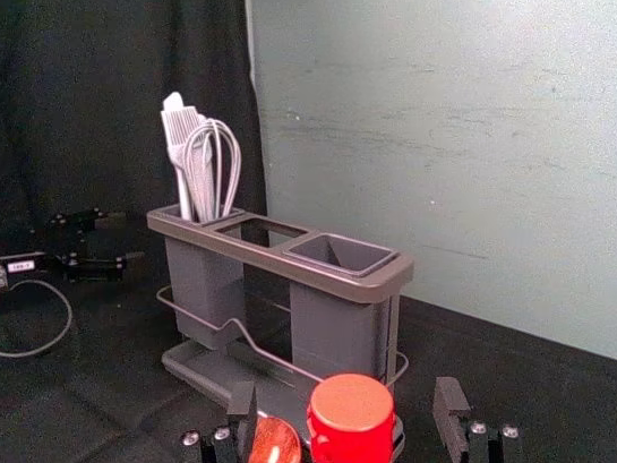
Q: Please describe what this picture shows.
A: The picture shows a grey utensil holder containing a whisk and a brush on a dark surface, with a bright red object and gripper fingers in the foreground and a pale wall behind.
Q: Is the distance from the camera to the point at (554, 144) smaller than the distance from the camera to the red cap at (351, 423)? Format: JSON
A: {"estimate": false}
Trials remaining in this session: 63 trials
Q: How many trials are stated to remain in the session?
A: There are 63 trials remaining in the session.
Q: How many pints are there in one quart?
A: Two pints
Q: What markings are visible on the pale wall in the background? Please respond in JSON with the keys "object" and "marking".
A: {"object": "pale wall", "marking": "dark scuffs and scratches"}
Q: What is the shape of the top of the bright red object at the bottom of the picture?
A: Round
